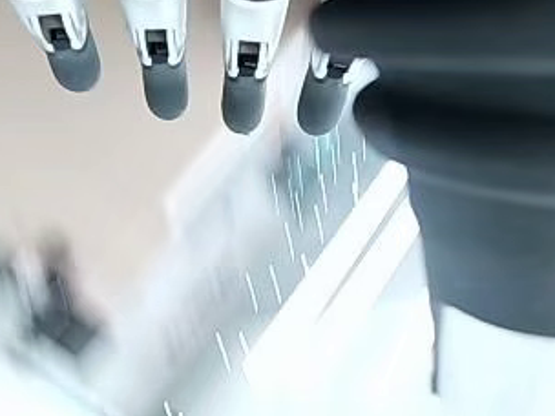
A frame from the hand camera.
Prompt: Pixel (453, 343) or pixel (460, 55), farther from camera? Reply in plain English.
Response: My answer is pixel (453, 343).

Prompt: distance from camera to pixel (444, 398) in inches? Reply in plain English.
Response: It's roughly 3.8 in from the lens.

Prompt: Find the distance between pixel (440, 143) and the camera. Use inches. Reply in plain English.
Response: Its depth is about 2.7 in.

